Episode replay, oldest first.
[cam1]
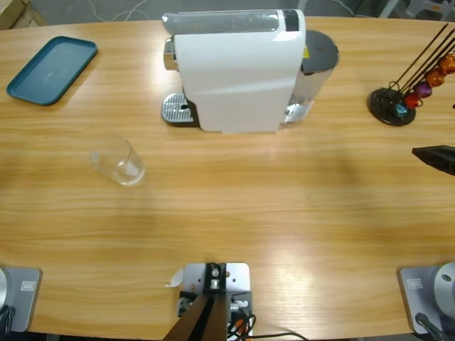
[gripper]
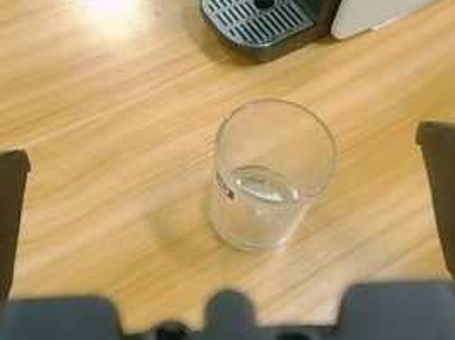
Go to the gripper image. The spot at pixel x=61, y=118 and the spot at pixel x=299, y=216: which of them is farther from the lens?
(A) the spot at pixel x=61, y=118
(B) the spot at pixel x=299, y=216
A
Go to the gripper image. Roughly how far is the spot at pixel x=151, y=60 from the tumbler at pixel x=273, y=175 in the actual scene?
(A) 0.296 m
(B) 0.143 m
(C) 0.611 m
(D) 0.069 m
B
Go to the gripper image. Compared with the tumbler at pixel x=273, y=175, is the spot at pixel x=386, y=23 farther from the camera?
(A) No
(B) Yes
B
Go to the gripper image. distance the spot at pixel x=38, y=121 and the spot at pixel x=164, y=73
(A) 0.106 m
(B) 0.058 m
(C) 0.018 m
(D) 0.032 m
A
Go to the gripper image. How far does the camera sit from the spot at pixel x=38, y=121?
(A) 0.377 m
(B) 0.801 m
A
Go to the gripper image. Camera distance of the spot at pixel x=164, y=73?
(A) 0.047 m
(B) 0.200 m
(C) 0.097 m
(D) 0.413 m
D
